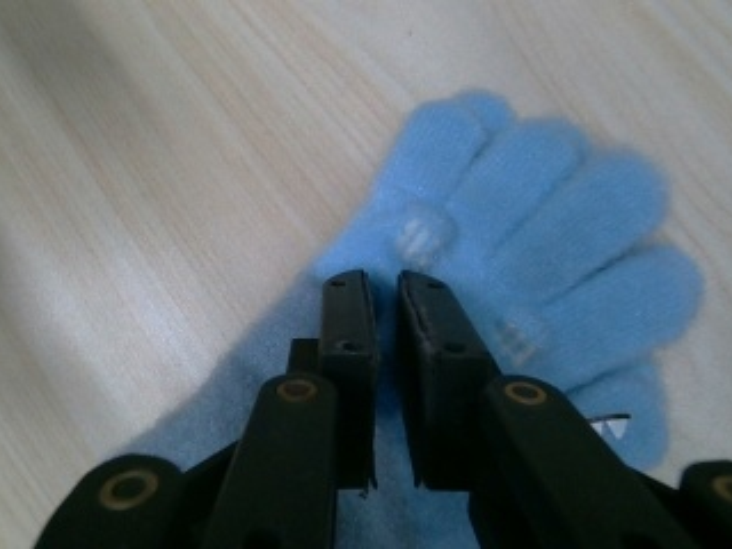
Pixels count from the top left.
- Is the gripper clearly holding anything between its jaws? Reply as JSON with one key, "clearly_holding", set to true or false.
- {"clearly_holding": false}
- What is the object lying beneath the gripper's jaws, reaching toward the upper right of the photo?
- A blue knitted glove
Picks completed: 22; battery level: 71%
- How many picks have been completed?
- 22 picks
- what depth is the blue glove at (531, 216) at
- Close to 11.1 cm.
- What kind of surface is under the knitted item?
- A light wood-grain surface
